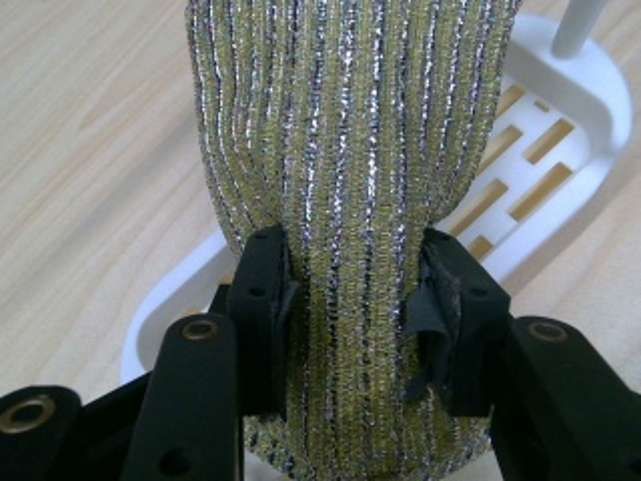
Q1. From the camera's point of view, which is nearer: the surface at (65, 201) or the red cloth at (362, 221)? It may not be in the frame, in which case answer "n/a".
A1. n/a

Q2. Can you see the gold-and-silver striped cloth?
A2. Yes.

